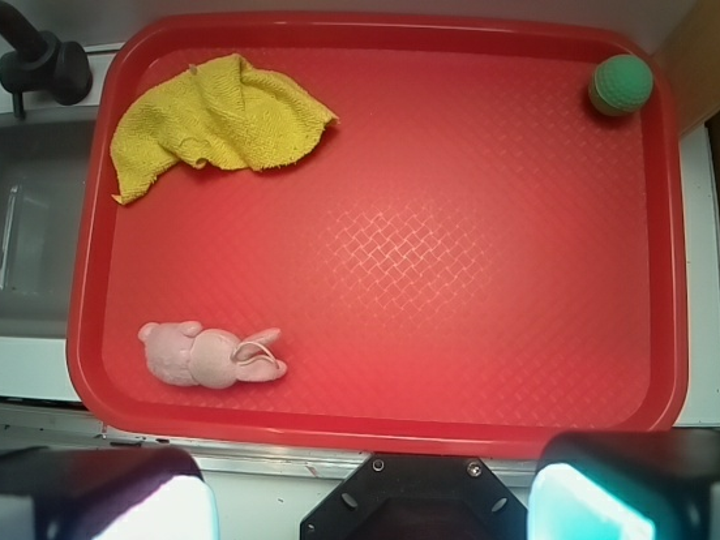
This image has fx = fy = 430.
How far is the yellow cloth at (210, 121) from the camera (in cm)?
30.7
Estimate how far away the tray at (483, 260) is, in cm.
29.5
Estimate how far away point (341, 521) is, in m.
0.262
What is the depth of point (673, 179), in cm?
27.9
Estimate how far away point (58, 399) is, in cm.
30.5
